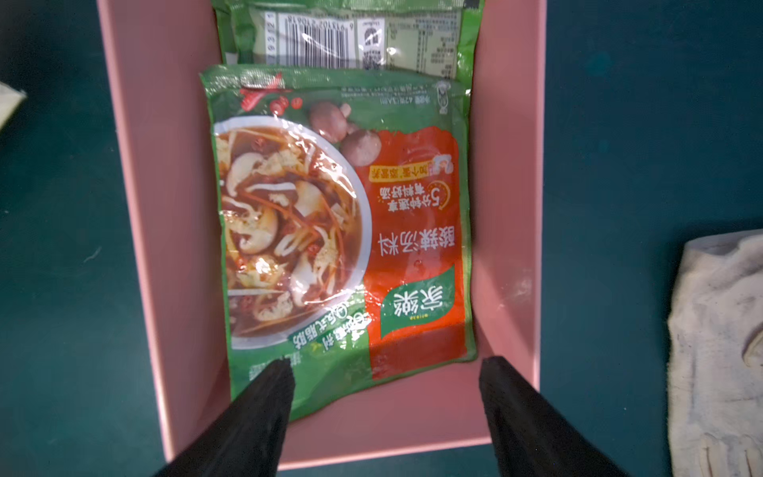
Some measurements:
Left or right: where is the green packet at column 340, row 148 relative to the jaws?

Left.

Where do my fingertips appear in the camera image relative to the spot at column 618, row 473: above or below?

Above.

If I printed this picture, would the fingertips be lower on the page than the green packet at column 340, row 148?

Yes.

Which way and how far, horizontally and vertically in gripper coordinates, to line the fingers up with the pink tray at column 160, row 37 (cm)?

9.8 centimetres left, then 10.6 centimetres up.

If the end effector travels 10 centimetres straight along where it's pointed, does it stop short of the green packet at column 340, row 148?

No.

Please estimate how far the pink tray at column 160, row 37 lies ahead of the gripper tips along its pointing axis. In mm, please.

~71 millimetres.

